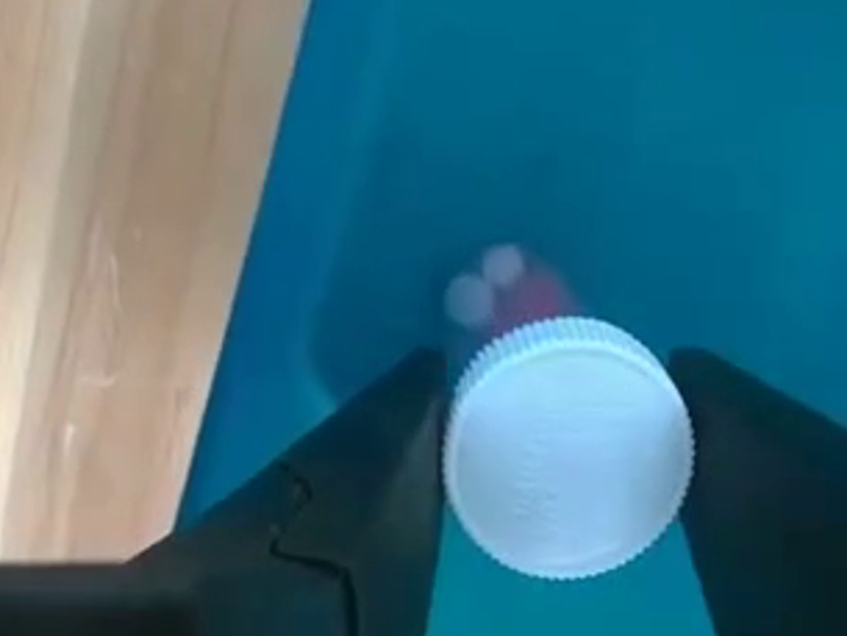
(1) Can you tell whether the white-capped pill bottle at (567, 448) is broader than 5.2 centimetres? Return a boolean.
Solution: False
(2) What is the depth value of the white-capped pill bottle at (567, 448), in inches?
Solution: Looks like 3.6 inches.
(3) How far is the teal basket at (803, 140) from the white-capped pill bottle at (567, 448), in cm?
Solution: Roughly 8.9 centimetres in a straight line.
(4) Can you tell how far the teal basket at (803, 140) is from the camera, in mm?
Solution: It's about 157 millimetres away.
